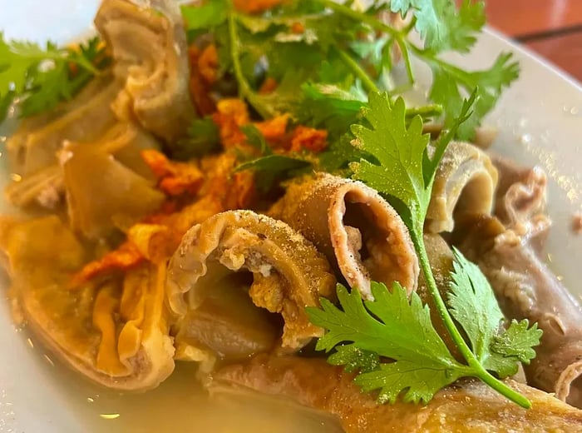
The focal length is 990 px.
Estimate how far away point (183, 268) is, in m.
0.21
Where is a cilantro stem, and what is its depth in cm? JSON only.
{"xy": [456, 330], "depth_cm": 19.2}
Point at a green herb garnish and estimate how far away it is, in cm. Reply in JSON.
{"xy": [410, 318], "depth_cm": 19.1}
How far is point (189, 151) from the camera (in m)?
0.26
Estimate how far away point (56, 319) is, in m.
0.23
